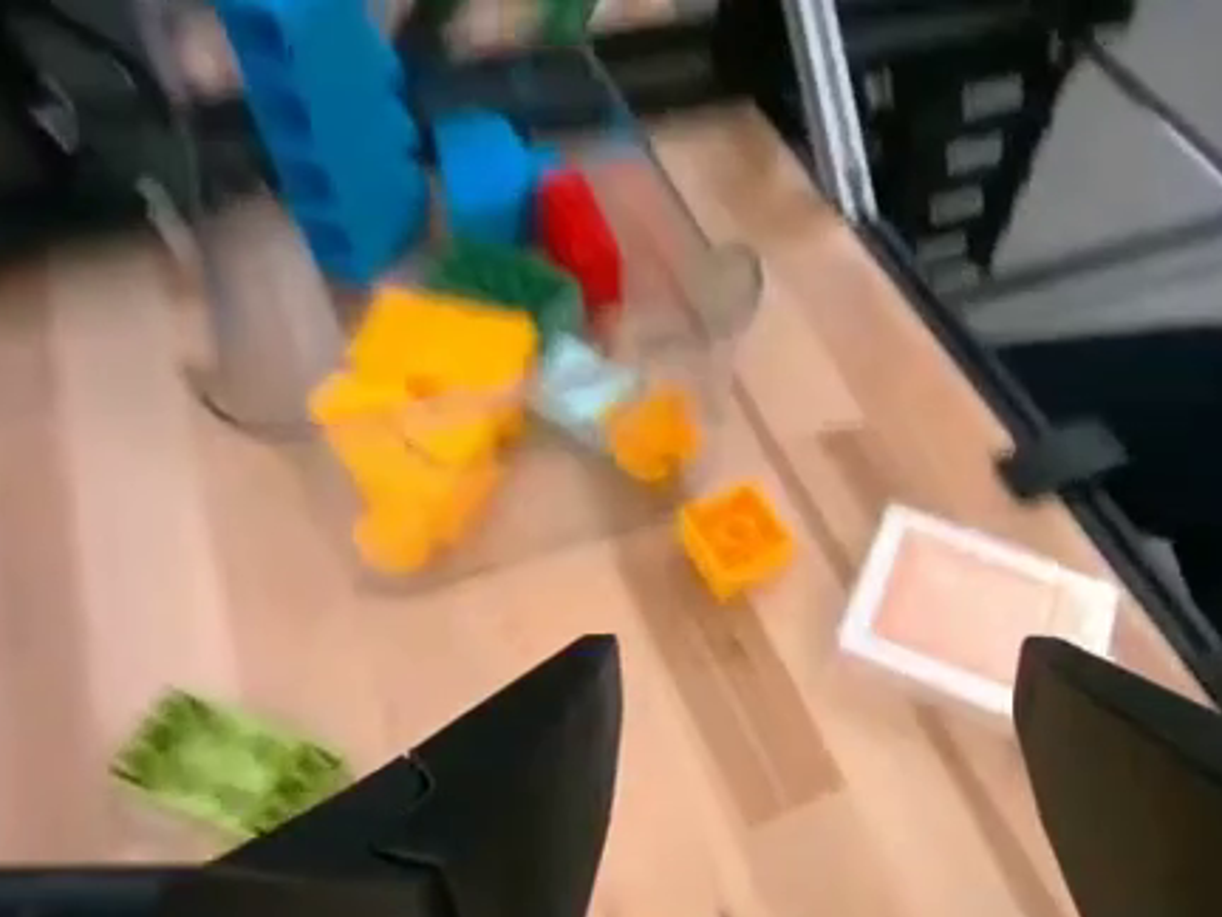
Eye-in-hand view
### need width of the orange brick near <739, 533>
around 1.5 inches

### Which object has the greater depth, the deck near <974, 601> or the brick-filled bin near <717, 284>?
the brick-filled bin

### Compute the norm of the vector from the orange brick near <739, 533> to the brick-filled bin near <717, 284>.
around 6.0 inches

